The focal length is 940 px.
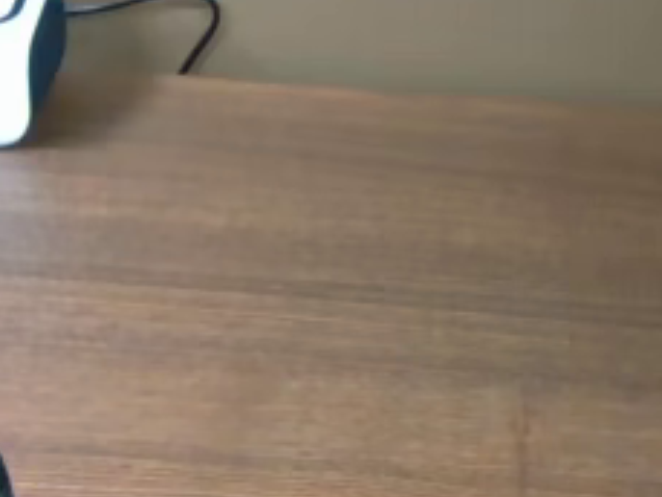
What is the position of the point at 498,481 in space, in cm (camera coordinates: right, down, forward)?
(6.1, 8.3, 33.9)

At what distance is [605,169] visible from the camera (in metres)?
0.542

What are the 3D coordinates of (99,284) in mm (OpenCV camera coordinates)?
(-99, 15, 435)

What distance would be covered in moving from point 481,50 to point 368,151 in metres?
0.131

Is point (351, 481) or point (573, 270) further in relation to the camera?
point (573, 270)

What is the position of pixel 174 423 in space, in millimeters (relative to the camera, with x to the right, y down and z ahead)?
(-55, 63, 364)

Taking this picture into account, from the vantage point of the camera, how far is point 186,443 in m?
0.355

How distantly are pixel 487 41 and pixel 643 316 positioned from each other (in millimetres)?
262

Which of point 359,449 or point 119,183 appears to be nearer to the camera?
point 359,449

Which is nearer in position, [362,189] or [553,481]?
[553,481]

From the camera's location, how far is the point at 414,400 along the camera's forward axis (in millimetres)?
374

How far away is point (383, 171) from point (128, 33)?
8.73 inches

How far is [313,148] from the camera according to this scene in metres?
0.552

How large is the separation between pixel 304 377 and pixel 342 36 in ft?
1.014

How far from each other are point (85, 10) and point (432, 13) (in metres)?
0.229

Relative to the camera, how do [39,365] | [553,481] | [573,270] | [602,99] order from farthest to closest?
[602,99] → [573,270] → [39,365] → [553,481]

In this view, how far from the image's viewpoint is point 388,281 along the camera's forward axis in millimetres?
440

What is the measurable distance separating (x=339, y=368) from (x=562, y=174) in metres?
0.214

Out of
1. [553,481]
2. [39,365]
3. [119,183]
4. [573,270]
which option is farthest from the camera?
[119,183]

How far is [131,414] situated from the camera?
36.7 cm

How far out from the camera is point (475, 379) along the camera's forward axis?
0.384m

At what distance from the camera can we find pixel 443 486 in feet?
1.105

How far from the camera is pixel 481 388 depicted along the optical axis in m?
0.379
